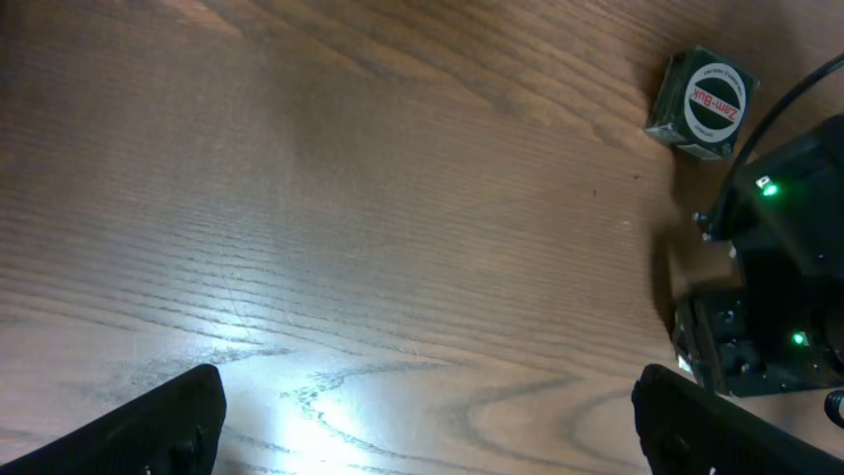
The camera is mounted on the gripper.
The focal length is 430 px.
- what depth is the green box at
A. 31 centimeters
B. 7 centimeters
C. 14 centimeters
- A. 31 centimeters
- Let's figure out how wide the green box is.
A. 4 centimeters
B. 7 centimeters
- B. 7 centimeters
